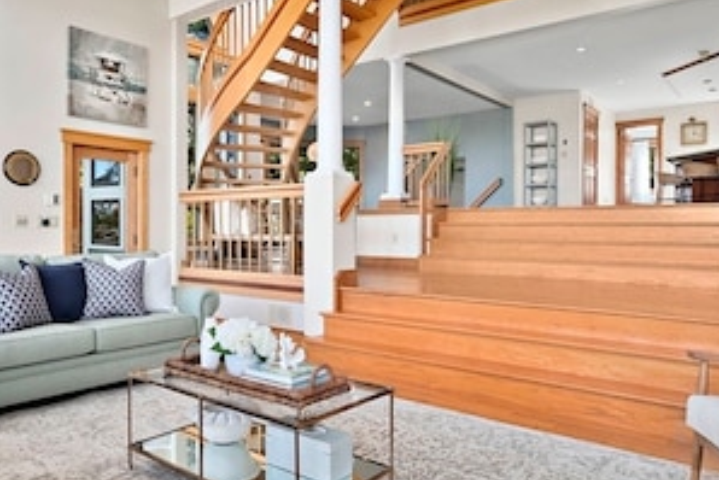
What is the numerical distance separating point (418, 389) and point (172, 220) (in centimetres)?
348

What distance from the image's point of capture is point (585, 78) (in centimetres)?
902

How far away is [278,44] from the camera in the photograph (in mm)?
5981

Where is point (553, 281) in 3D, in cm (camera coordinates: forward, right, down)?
(488, 147, 32)

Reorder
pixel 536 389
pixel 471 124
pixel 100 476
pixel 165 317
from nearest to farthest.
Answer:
pixel 100 476 < pixel 536 389 < pixel 165 317 < pixel 471 124

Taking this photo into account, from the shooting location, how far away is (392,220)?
6.67 m

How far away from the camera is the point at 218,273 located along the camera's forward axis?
229 inches

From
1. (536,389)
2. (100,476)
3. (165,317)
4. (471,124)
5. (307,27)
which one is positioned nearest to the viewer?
(100,476)

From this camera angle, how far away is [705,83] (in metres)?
9.38

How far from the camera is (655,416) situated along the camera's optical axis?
316 cm

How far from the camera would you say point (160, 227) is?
6.17 meters

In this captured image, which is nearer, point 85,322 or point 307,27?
point 85,322

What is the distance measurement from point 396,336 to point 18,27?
4090 mm

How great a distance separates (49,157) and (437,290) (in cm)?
357

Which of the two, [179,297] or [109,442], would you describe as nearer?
[109,442]

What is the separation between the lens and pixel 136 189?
6.02 metres

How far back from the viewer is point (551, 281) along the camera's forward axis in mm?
4885

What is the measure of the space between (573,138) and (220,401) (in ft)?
28.4

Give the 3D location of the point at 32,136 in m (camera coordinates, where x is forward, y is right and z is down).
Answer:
(5.08, -2.88, -0.90)

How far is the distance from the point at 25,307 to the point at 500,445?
289cm

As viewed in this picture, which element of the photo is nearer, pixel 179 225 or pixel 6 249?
pixel 6 249

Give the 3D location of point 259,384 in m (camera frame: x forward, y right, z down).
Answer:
(2.39, -0.41, 0.57)

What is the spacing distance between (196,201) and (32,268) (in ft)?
7.98
